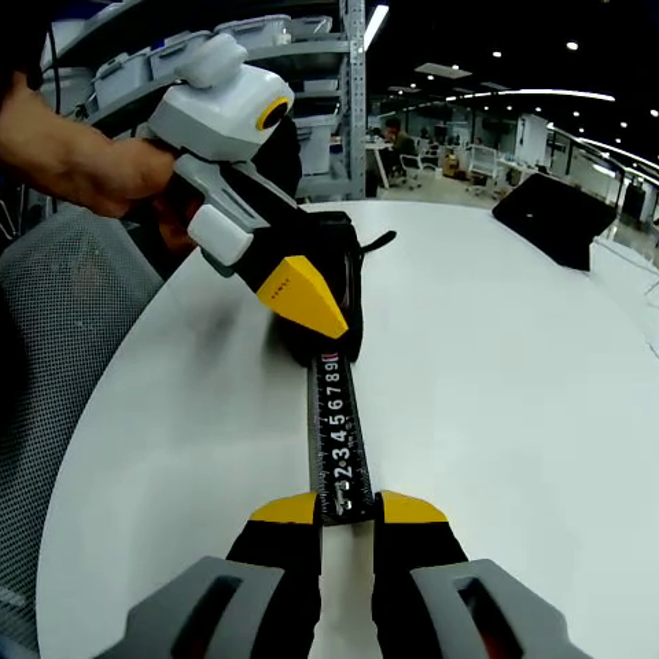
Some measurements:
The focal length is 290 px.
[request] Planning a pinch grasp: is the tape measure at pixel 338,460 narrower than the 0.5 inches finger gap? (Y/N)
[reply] N
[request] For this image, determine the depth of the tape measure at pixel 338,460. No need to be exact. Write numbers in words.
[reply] five inches
